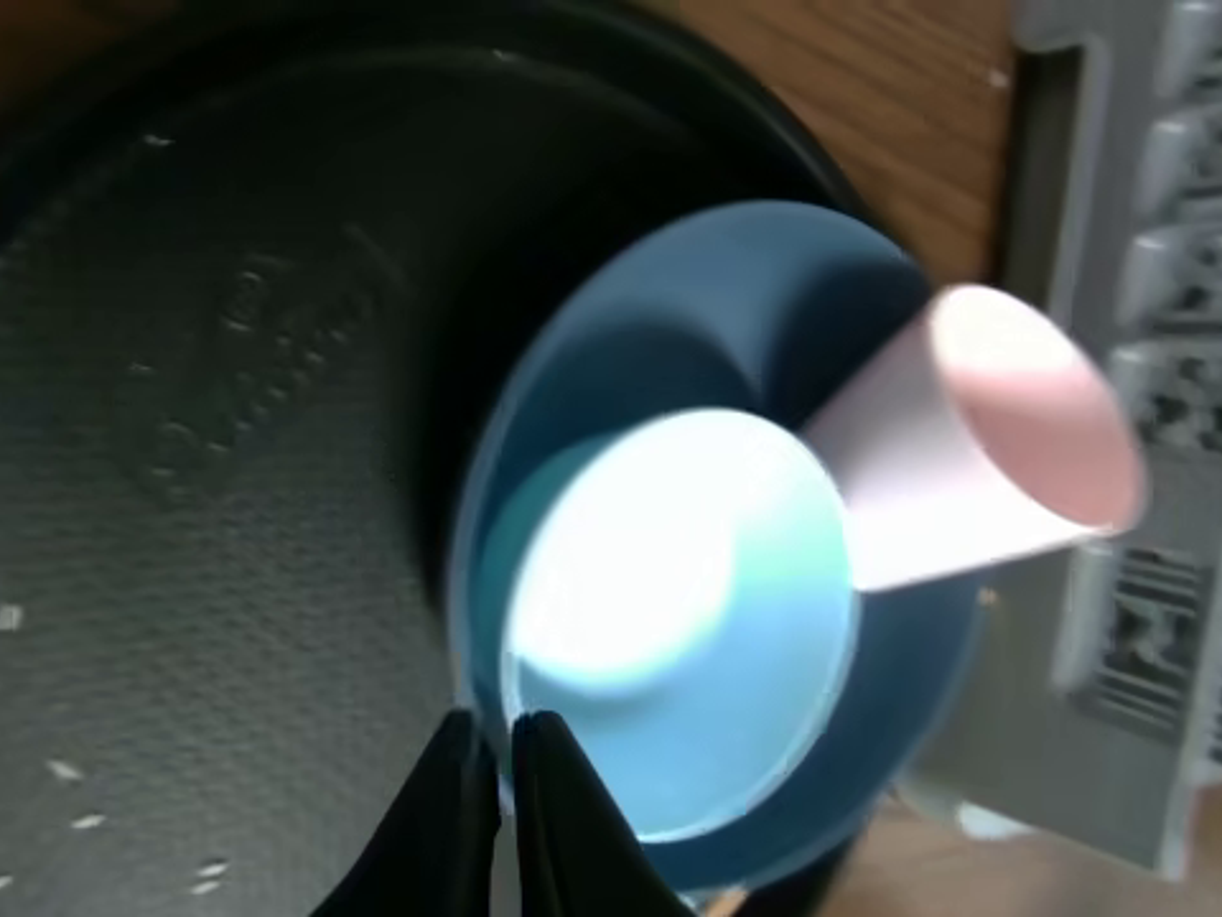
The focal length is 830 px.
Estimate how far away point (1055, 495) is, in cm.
22.4
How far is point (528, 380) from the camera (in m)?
0.214
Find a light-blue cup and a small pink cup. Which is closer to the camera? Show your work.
Light-blue cup: pixel (663, 587), depth ≈ 26.4 cm
Small pink cup: pixel (973, 441), depth ≈ 20.5 cm
Compare the depths: 20.5 < 26.4
Closer to the camera: small pink cup
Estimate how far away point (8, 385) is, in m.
0.186
